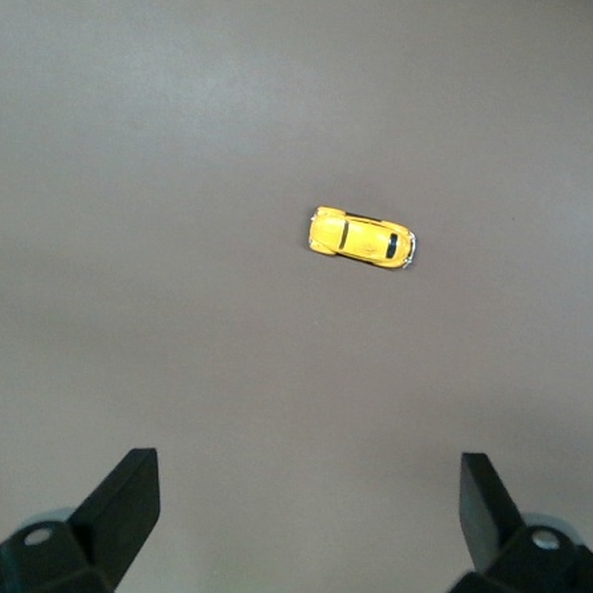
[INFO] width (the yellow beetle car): 0.04 m
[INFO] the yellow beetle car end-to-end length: 0.11 m
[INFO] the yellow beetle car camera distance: 0.51 m
